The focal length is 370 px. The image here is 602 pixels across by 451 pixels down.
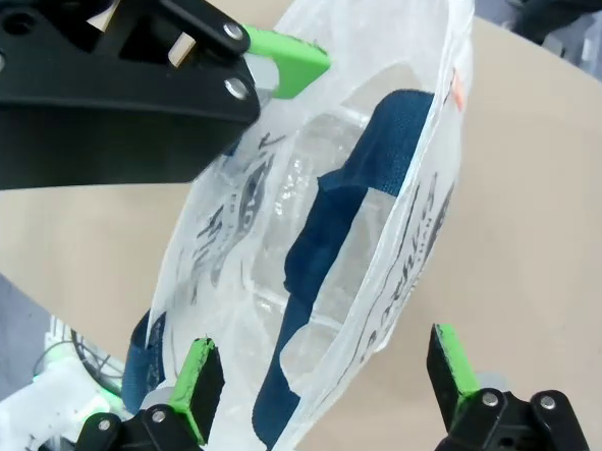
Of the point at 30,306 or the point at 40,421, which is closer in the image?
the point at 40,421

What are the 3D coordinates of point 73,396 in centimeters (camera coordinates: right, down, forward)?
(-47.8, 35.3, 61.3)

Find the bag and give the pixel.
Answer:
(386, 277)

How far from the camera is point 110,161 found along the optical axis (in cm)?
7.2

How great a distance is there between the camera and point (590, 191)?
34.3cm

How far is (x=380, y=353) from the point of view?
0.403 m

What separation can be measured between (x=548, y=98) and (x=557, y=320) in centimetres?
26.5

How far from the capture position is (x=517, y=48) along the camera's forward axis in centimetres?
35.5

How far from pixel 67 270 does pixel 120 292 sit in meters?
0.117

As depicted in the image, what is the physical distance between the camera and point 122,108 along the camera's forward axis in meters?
0.061

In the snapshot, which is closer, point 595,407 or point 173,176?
point 173,176

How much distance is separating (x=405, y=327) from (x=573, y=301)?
0.214m

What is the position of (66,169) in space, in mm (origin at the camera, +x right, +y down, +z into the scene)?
(-50, -12, 68)

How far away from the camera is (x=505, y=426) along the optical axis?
76mm

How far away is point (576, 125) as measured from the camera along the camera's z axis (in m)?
0.344

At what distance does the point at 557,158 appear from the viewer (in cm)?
35.3

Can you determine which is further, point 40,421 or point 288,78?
point 40,421

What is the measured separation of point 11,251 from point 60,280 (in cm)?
15.5
